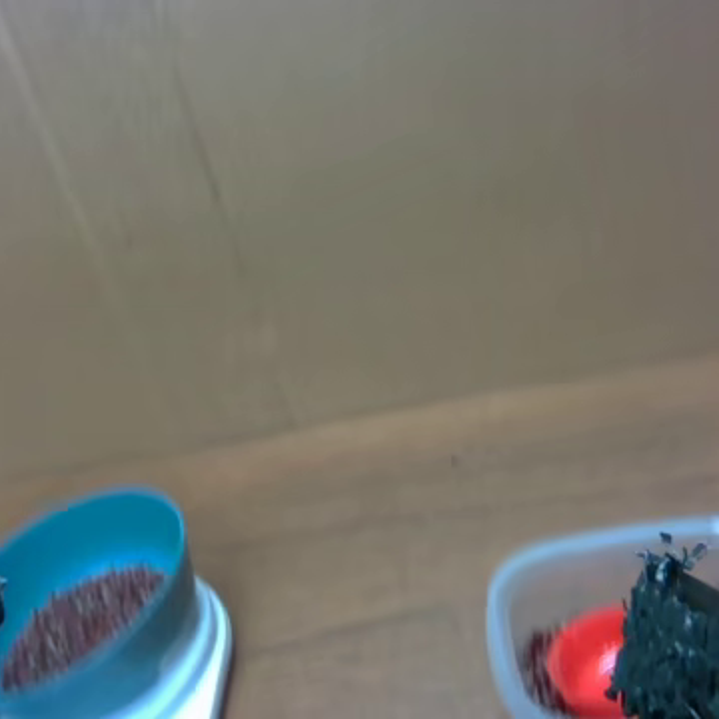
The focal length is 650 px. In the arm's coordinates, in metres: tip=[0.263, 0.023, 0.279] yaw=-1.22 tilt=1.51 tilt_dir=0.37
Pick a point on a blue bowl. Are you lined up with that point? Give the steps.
Blue bowl: at (120, 528)
Spot straight below the gripper: below the picture
Error right in the picture ≈ -0.218 m
Error up in the picture ≈ 0.301 m
Picture right, in the arm's axes = (cos(yaw), sin(yaw)) = (cos(-1.22), sin(-1.22)) = (0.344, -0.939)
Picture up, in the arm's axes = (-sin(yaw), cos(yaw)) = (0.939, 0.344)
Move = error right * picture right + error up * picture up = -0.218 * (0.344, -0.939) + 0.301 * (0.939, 0.344) = (0.208, 0.308) m
Target = tip + move = (0.263, 0.023) + (0.208, 0.308) = (0.471, 0.331) m
Length of the move = sqrt(0.208^2 + 0.308^2) = 0.372 m
Lined up (within 0.02 m)? 0.372 >= 0.02, so no
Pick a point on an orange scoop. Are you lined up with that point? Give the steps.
Orange scoop: at (578, 662)
Spot straight below the gripper: below the picture
Error right in the picture ≈ 0.068 m
Error up in the picture ≈ 0.158 m
Picture right, in the arm's axes = (cos(yaw), sin(yaw)) = (cos(-1.22), sin(-1.22)) = (0.344, -0.939)
Picture up, in the arm's axes = (-sin(yaw), cos(yaw)) = (0.939, 0.344)
Move = error right * picture right + error up * picture up = 0.068 * (0.344, -0.939) + 0.158 * (0.939, 0.344) = (0.172, -0.010) m
Target = tip + move = (0.263, 0.023) + (0.172, -0.010) = (0.435, 0.013) m
Length of the move = sqrt(0.172^2 + (-0.010)^2) = 0.172 m
Lined up (within 0.02 m)? 0.172 >= 0.02, so no
